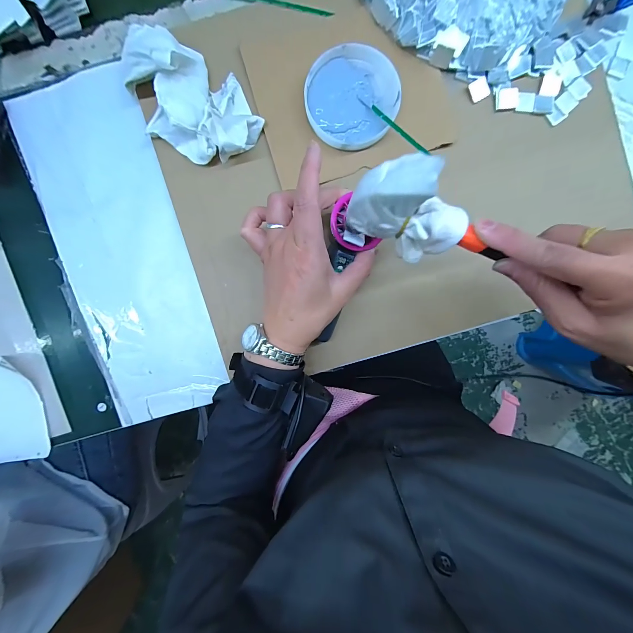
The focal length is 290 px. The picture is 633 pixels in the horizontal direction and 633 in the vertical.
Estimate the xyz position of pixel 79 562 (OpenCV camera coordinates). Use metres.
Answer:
(-0.364, 0.378, 0.443)

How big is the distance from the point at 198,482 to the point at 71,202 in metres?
0.339

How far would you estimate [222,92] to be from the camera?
320mm

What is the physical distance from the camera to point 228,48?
0.317 metres

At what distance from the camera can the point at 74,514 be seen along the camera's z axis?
47.2 cm

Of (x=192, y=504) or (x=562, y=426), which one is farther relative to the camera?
(x=562, y=426)

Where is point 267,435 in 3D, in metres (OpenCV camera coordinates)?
(-0.049, 0.119, 0.289)

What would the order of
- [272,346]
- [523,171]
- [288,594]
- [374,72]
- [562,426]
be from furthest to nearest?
[562,426] → [523,171] → [374,72] → [272,346] → [288,594]

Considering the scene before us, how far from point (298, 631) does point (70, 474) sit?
572 millimetres

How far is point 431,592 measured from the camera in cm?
15.0

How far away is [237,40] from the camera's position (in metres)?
0.317

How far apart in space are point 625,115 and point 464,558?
480 mm

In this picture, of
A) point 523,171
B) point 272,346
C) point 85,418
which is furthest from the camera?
point 523,171

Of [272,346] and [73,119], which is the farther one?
[73,119]

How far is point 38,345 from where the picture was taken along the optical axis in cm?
34.4

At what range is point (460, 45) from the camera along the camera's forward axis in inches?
11.94

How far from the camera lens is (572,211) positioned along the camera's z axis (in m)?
0.393

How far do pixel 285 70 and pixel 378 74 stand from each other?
0.104m

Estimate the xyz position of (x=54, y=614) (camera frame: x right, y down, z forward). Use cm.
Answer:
(-37.9, 43.2, 41.9)

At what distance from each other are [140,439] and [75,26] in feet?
2.237

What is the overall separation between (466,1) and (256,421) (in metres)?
0.467

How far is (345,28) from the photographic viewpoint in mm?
322

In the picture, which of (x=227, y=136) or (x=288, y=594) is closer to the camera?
(x=288, y=594)
